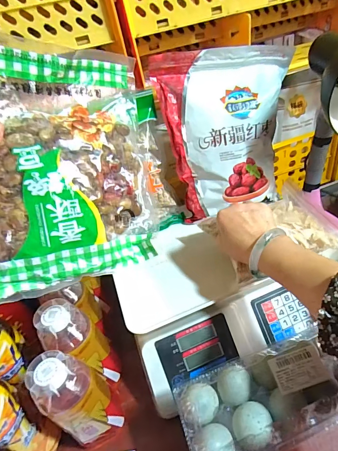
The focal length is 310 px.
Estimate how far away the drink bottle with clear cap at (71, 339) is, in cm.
41.9
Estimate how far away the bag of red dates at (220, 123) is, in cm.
51.0
